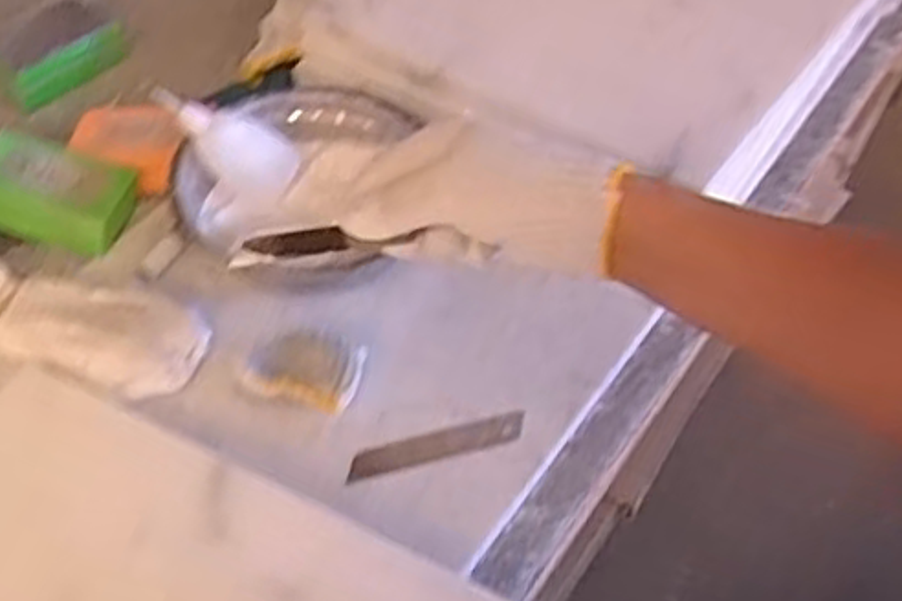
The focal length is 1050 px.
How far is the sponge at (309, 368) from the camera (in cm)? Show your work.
Opposite edges: (246, 356), (358, 384)
Actual size ≈ 6.4 cm
Size in the image = sqrt((358 - 246)^2 + (384 - 356)^2) = 115 px
Depth = focal length * actual size / size in the image = 1050 * 6.4 / 115 = 58.4 cm
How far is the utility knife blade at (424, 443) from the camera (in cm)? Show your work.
Opposite edges: (347, 470), (523, 424)
Actual size ≈ 9.7 cm
Size in the image = sqrt((523 - 347)^2 + (470 - 424)^2) = 182 px
Depth = focal length * actual size / size in the image = 1050 * 9.7 / 182 = 56.0 cm
